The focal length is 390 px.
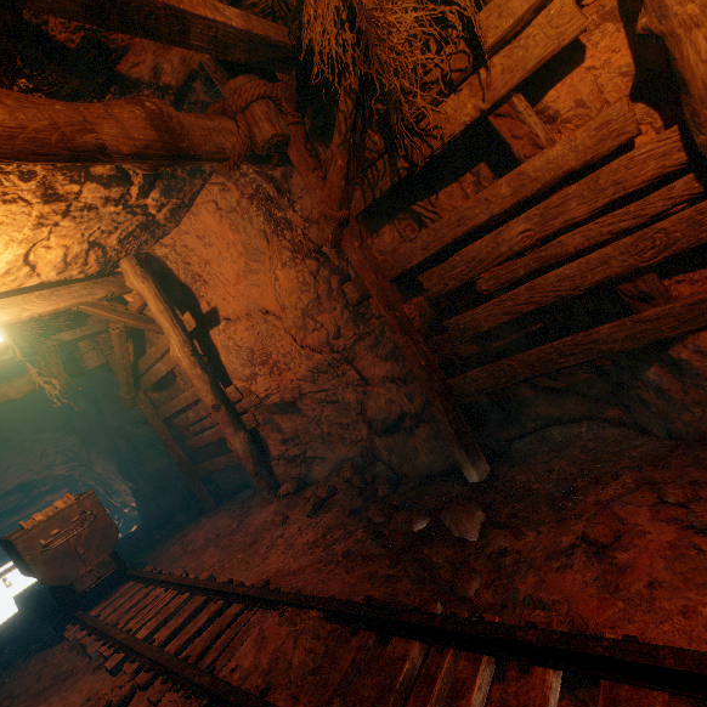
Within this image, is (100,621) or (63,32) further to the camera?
(100,621)

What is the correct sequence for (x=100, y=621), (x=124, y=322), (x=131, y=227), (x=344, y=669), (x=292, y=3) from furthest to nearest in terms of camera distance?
(x=124, y=322) → (x=131, y=227) → (x=100, y=621) → (x=292, y=3) → (x=344, y=669)

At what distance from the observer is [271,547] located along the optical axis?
490 cm

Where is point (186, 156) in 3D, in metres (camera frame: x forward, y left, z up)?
(3.02, 1.25, 1.48)

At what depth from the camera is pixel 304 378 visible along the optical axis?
5779 millimetres

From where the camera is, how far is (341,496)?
5045mm

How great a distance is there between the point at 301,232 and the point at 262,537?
4.07 meters

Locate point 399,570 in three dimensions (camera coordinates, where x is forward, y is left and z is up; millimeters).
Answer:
(3099, -375, -1768)

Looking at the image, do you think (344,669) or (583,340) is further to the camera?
(583,340)

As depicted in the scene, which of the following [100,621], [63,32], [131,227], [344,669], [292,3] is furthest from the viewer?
[131,227]

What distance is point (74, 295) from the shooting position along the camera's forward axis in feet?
18.4

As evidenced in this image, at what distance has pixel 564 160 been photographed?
2.64 metres

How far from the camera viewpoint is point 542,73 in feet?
9.12

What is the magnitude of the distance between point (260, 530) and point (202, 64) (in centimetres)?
545

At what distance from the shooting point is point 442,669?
197 cm

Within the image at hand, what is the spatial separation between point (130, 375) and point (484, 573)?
279 inches

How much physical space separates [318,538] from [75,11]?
178 inches

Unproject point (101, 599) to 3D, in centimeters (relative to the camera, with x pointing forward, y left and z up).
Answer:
(564, 363, -356)

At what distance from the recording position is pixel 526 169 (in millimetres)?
2782

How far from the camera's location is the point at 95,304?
620 centimetres

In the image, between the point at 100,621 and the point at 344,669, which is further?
the point at 100,621

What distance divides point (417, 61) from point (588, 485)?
3.18 metres

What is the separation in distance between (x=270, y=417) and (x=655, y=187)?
5.45 m
